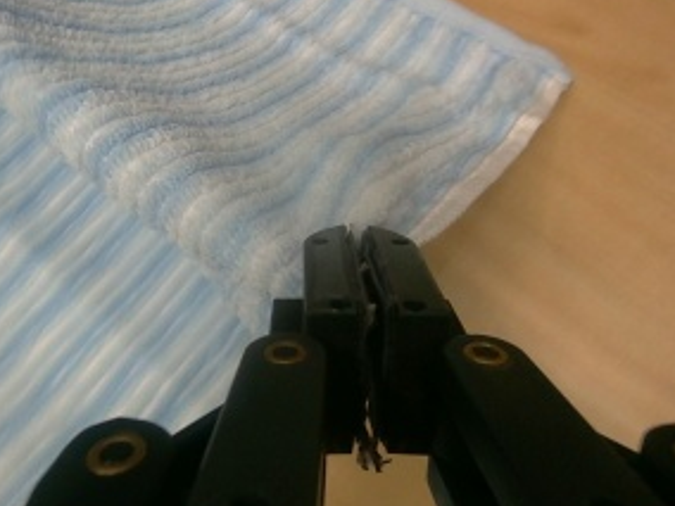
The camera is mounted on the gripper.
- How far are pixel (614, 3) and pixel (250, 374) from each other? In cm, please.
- Roughly 24.3 centimeters.
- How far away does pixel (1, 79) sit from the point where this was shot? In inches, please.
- Roughly 7.2 inches.
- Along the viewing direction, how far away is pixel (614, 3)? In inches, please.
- Roughly 9.0 inches.
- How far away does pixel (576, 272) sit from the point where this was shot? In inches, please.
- Roughly 7.6 inches.
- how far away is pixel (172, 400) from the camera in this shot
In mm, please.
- Roughly 170 millimeters.
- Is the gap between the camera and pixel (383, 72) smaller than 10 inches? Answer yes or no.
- Yes.
